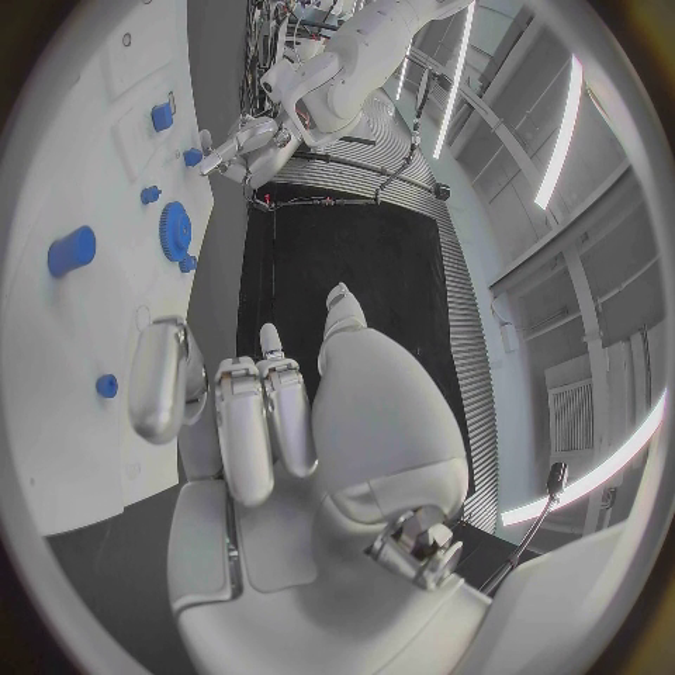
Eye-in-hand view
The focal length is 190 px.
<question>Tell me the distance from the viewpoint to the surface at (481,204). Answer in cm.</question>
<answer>202.9 cm</answer>
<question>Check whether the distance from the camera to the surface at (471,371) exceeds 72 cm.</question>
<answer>yes</answer>
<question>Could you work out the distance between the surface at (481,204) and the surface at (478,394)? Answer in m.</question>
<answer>2.352 m</answer>
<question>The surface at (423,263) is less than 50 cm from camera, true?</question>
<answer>no</answer>
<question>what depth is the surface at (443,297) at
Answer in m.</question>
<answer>1.231 m</answer>
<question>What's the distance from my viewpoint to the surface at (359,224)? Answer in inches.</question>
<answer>41.9 in</answer>
